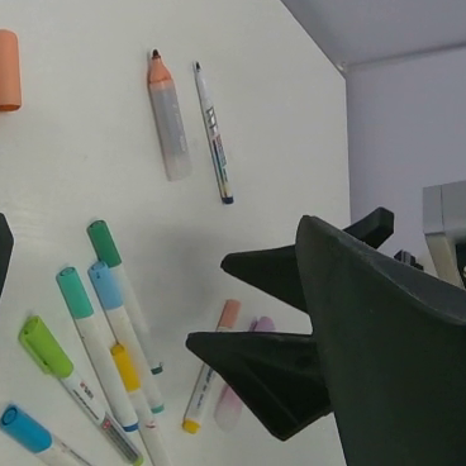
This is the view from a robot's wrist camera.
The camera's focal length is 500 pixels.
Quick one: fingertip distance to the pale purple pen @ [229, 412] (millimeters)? 355 mm
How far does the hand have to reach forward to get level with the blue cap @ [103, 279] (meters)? 0.06 m
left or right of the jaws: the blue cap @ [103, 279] left
